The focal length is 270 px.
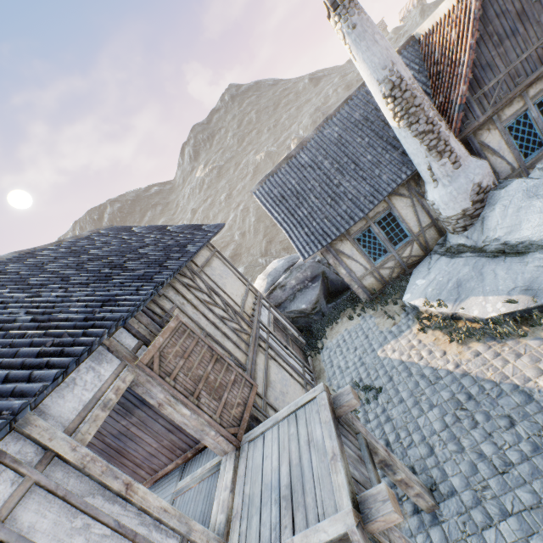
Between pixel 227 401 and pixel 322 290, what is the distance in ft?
25.7

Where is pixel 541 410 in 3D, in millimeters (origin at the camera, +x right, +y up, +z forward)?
(4603, -2363, 4625)

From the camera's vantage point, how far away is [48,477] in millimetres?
2559

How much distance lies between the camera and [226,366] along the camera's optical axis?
5.18 m

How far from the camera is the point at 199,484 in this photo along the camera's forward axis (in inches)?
186

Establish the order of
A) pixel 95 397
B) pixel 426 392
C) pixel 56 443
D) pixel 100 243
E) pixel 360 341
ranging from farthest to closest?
pixel 360 341, pixel 100 243, pixel 426 392, pixel 95 397, pixel 56 443

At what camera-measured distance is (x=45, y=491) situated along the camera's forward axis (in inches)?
97.5

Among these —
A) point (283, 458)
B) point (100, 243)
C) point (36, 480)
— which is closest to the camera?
point (36, 480)

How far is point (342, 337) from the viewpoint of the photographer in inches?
395

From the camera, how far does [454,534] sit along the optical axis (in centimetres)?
426

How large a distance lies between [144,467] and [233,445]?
2626mm

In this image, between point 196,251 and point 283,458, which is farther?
point 196,251

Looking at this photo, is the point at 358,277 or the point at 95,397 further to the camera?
the point at 358,277

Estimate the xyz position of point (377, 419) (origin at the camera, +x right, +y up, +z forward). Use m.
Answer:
(2.59, -3.60, 6.61)

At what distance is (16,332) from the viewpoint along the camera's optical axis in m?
3.29

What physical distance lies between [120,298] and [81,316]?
0.59 meters

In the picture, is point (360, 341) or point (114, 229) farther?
point (114, 229)

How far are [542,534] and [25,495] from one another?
20.3 ft

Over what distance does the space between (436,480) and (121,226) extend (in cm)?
1213

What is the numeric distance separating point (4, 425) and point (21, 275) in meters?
4.59

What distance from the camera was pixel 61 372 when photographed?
2623 mm

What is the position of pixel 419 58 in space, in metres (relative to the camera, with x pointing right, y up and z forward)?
(4.99, 7.19, 9.15)

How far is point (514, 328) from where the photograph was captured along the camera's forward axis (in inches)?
229
